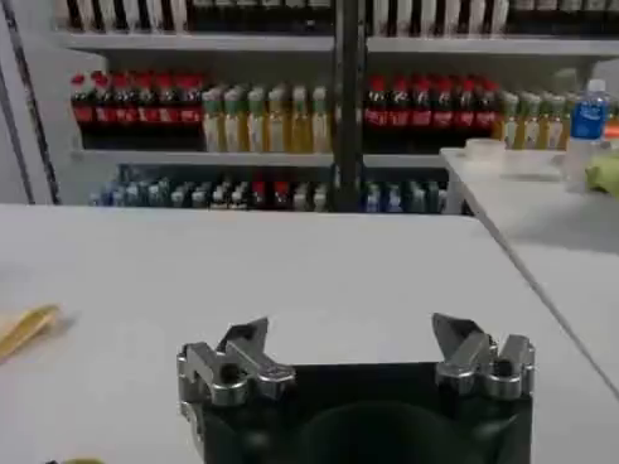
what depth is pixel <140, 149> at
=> Somewhere near 1.431 metres.
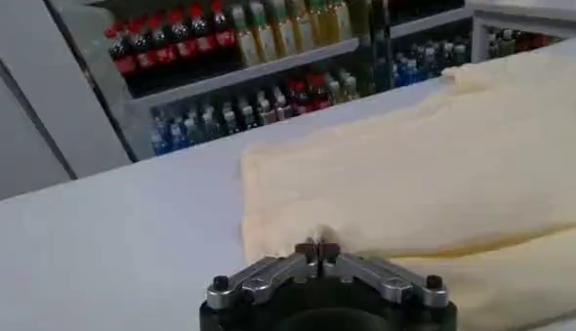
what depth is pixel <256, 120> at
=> Somewhere near 1.321 metres.
